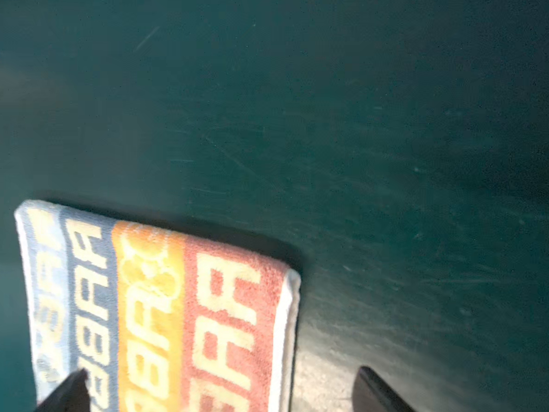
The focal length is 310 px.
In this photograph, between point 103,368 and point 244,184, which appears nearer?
point 244,184

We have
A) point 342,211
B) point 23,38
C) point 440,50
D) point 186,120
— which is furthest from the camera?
point 23,38

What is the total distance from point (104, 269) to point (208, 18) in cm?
17.7

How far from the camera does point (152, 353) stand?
0.212 meters

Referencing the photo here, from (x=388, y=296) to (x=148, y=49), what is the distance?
190mm

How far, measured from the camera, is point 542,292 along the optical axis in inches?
5.46

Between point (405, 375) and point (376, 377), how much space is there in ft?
0.266

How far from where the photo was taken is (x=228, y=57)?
171 mm

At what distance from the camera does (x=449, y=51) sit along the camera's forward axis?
5.45 inches

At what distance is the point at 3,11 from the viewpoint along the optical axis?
0.792 feet

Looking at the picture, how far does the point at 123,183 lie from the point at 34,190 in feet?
0.403

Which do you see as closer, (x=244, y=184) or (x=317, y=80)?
(x=317, y=80)

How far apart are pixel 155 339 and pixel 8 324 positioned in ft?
0.823

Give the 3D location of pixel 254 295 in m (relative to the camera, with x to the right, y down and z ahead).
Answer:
(-0.012, 0.046, 0.174)

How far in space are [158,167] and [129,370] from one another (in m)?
0.151

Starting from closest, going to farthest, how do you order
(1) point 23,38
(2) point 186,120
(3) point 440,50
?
1. (3) point 440,50
2. (2) point 186,120
3. (1) point 23,38

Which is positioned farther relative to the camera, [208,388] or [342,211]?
[208,388]

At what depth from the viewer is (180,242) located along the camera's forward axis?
18.6 centimetres

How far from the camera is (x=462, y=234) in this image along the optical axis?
0.475 ft

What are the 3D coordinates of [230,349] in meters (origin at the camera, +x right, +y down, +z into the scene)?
(-0.027, 0.081, 0.186)

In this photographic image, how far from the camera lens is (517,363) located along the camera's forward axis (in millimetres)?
145

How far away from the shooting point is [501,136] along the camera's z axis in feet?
0.449

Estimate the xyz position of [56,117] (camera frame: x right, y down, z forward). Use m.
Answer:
(-0.183, -0.070, 0.232)
